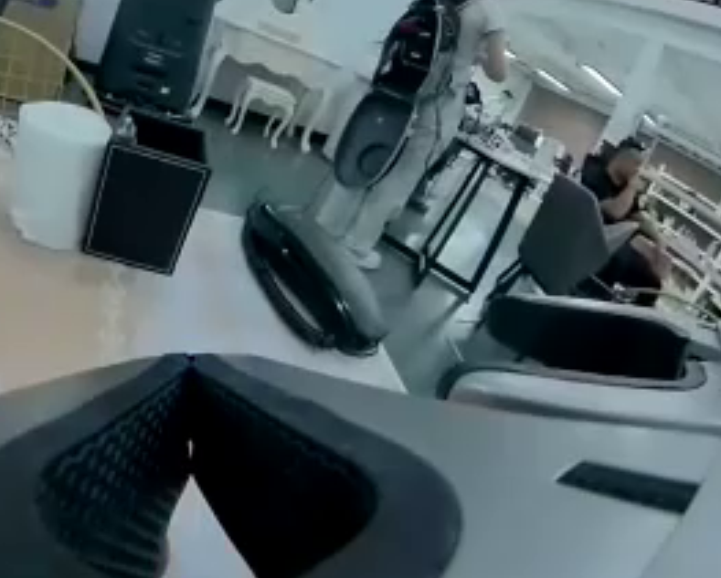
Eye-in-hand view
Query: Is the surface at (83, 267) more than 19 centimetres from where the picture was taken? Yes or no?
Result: Yes
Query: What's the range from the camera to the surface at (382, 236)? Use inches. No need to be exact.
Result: It's 98 inches away.
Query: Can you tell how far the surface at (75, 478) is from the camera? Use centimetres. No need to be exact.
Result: 6 centimetres, roughly.
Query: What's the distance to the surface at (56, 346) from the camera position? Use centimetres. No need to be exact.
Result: Maybe 23 centimetres.
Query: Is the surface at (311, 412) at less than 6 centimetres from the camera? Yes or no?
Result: No
